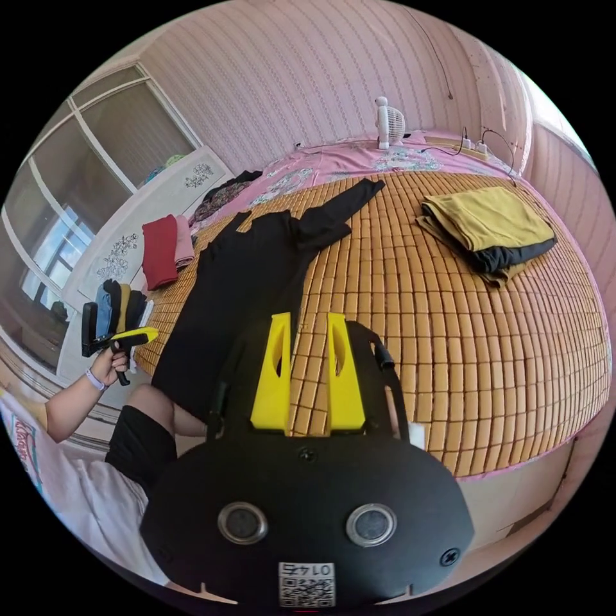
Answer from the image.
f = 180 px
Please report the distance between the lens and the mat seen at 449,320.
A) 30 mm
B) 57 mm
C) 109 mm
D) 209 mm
D)
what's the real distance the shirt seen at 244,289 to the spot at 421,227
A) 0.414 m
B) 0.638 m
A)
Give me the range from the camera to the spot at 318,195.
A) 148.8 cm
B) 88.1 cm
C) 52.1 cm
C)
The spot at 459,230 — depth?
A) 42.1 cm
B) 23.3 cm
B)
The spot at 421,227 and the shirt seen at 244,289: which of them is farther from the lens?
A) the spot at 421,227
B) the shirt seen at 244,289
B)
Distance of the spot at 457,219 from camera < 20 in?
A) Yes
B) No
A)
